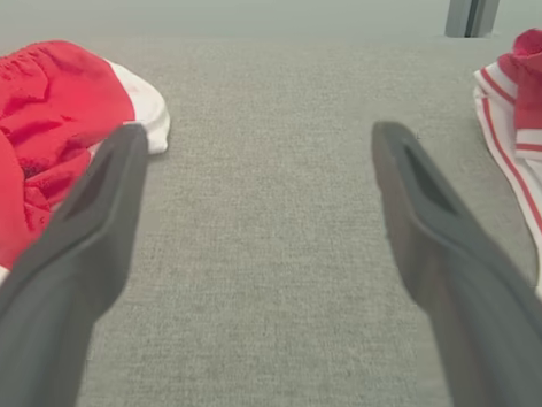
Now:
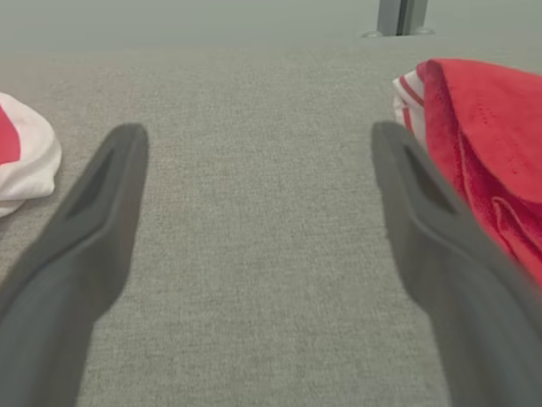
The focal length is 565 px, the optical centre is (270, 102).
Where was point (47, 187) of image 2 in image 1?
[161, 145]
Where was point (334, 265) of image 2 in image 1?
hidden
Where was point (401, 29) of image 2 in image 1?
[469, 32]
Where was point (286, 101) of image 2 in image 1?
[368, 88]
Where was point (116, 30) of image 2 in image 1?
[193, 21]
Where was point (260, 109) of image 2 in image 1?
[344, 94]
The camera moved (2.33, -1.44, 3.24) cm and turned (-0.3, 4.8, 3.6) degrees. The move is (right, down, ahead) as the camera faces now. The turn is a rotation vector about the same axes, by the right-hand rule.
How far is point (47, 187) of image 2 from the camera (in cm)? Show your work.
Match in image 1: (161, 145)
Lens distortion: small
With the camera's turn undone = (161, 145) rotated by (0.3, -4.8, -3.6) degrees = (114, 151)
Disparity in x = 114 − 47 = 67 px
Pixels from centre = 114 − 270 = -156 px
Depth = (focal length × move right − pixels from centre × move ahead) / disparity = (565 × 2.33 − (-156) × 3.24) / 67 = (1316.45 − (-505.44)) / 67 = 1821.89 / 67 = 27.2 cm
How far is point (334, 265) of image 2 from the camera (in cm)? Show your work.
Match in image 1: hidden, so can't triangulate
Estimated depth ≈ 23.9 cm
